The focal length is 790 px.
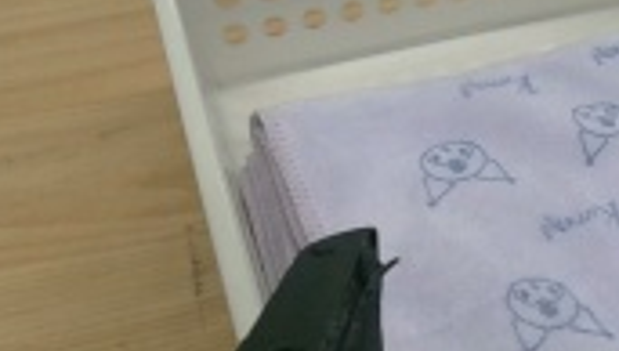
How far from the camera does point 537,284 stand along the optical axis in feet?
0.685

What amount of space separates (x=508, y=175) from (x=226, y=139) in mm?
109

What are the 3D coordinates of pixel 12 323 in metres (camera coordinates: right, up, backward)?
(-0.088, -0.046, -0.255)

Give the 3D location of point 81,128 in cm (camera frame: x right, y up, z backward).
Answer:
(-8.1, 1.6, -31.3)

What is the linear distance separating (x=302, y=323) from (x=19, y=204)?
0.749ft

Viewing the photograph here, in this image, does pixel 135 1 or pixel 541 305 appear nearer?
pixel 541 305

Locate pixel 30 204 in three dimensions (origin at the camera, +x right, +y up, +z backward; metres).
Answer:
(-0.092, -0.011, -0.289)

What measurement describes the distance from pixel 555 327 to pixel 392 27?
160 millimetres

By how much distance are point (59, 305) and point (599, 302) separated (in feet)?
0.536

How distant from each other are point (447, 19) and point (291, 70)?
0.218ft

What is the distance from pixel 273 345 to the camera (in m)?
0.078

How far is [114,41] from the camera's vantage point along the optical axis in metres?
0.348

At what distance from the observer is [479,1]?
12.66 inches

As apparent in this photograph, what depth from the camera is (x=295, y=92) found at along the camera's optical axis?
0.315m

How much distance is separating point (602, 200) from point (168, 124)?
0.164m

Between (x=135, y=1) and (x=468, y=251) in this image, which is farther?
(x=135, y=1)

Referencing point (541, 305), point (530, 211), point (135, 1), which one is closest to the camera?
point (541, 305)

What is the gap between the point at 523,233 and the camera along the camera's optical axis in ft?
0.725

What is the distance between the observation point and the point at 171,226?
276 millimetres

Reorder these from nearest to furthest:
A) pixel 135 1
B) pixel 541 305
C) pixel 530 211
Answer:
pixel 541 305, pixel 530 211, pixel 135 1

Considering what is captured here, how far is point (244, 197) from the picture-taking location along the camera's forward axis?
0.256 metres

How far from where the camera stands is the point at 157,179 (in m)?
0.291
